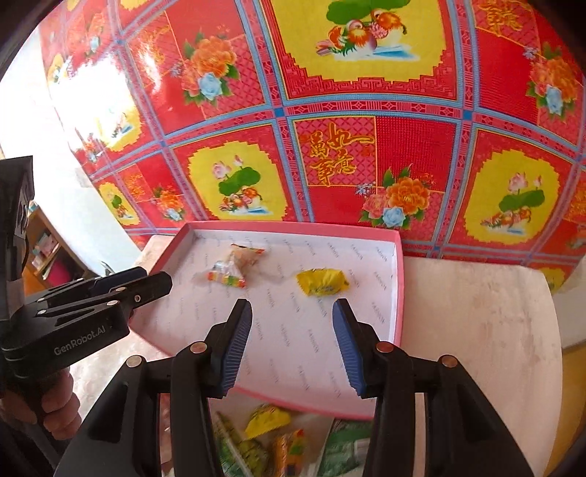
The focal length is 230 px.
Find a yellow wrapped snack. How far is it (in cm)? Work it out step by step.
Location: (322, 281)
Edges: (298, 285), (347, 279)
Apparent span = sqrt((347 - 298)**2 + (285 - 279)**2) = 49 px
Physical span ~ 4.4 cm
Depth = focal length * physical span / apparent span = 230 * 4.4 / 49 = 20.7 cm
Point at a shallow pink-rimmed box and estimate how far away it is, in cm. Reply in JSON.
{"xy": [399, 279], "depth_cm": 17.4}
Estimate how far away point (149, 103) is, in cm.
16.6
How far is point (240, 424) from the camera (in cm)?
13.9
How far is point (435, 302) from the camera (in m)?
0.18
